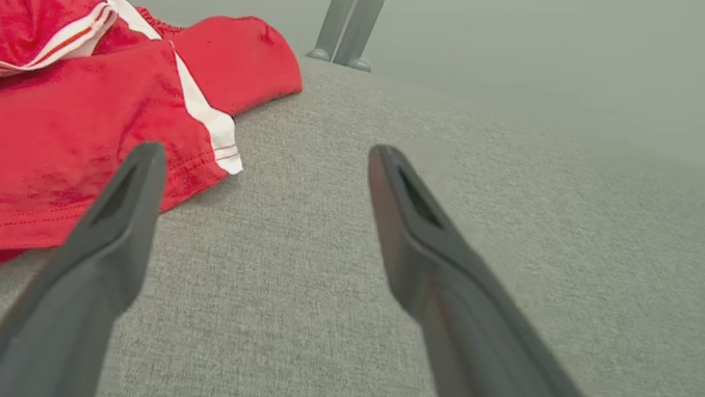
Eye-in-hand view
The range from the camera to the surface at <370, 9> is 75.1 centimeters.
The estimated distance from the surface at <344, 278> to the garment at <1, 88> is 20.4 centimeters.
Comparing the garment at <1, 88> with the surface at <652, 341>, the nearer to the camera is the garment at <1, 88>.
Measured point to point, the surface at <253, 94> and the surface at <8, 187> are 17.3 centimeters apart.
The direct distance between the surface at <652, 341> and the surface at <528, 204> works out to 10.1 centimeters.
From the viewpoint of this photo, the surface at <344, 278> is 25.7 centimeters away.
The offset in depth of the surface at <136, 74> relative to the surface at <8, 187> is 6.3 centimeters.
The image puts the surface at <253, 94> at a depth of 32.5 centimeters.
